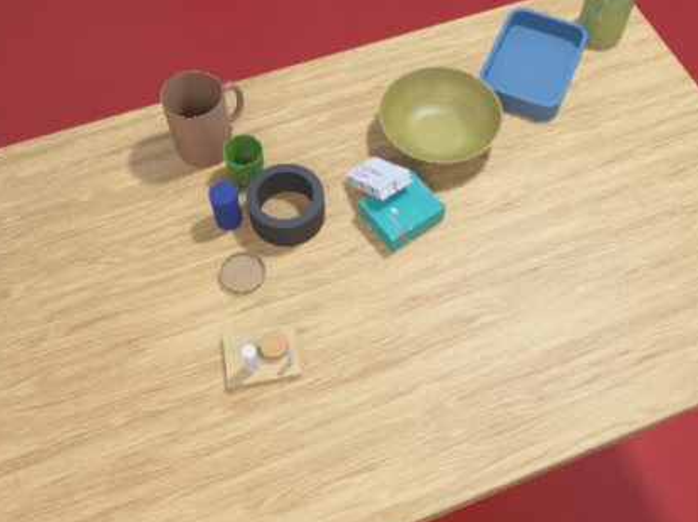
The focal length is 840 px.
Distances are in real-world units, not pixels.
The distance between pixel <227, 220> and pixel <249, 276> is 3 in.
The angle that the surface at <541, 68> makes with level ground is 0°.
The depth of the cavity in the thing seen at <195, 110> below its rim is 4 in.
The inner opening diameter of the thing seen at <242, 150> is 2 in.
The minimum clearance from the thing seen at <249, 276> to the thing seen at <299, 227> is 1 in.
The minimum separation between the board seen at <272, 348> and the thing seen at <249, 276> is 2 in.
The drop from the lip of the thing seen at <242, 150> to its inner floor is 2 in.
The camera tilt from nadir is 30°.
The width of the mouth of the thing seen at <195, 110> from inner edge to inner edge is 3 in.
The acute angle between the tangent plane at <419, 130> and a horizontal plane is 1°.
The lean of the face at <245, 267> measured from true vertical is 90°.
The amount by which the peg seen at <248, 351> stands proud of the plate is 2 in.
